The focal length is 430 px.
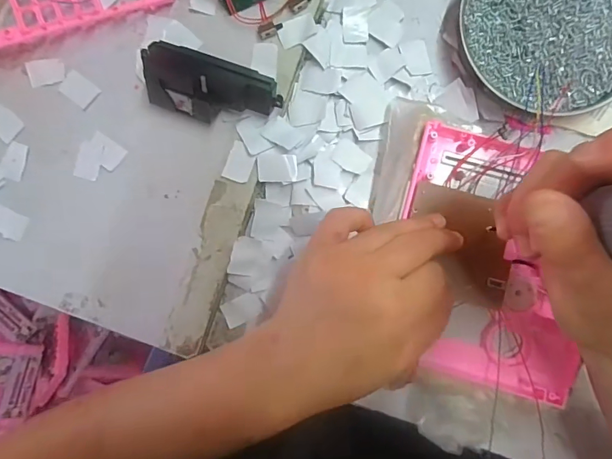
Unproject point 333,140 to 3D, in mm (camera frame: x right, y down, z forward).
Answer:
(21, -69, 330)

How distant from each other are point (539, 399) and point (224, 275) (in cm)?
23.1

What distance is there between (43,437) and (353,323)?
0.20m

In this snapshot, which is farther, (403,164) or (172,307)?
(172,307)

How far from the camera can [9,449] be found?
266 mm

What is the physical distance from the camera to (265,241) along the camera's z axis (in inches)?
13.27

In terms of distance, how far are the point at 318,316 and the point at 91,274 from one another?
0.652 feet

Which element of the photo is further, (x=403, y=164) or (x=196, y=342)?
(x=196, y=342)

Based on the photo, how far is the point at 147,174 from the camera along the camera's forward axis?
33.4 centimetres

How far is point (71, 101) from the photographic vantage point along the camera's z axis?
0.34m

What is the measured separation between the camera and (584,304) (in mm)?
181

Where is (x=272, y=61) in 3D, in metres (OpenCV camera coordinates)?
(-0.026, -0.129, 0.323)

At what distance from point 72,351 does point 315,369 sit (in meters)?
0.68

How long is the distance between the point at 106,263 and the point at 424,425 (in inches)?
10.34

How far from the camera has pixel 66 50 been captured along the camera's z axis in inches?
13.37

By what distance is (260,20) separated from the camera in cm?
32.2

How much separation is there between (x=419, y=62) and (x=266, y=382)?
0.26 metres

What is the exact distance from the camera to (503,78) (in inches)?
12.58

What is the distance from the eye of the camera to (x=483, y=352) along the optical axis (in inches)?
11.93

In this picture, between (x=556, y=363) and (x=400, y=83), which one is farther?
(x=400, y=83)

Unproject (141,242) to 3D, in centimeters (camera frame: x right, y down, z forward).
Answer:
(-12.5, 0.9, 33.5)
